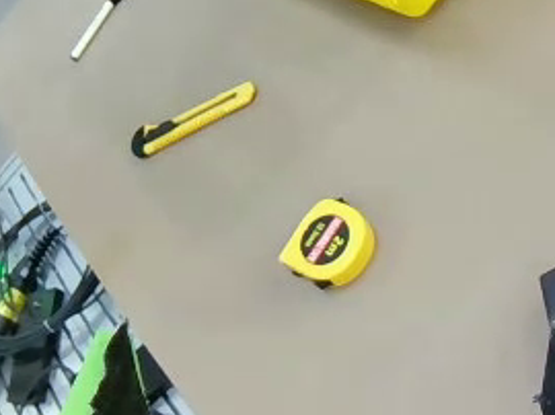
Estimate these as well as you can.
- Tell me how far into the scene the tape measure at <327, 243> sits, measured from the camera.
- It's 52.5 cm away.
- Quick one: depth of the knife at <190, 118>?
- Depth: 70.0 cm.
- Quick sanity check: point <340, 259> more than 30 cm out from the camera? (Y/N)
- Y
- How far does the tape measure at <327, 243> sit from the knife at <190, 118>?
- They're about 23.8 cm apart.
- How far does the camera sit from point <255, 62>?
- I'd estimate 69.7 cm.
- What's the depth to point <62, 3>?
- It's roughly 100.0 cm from the lens.
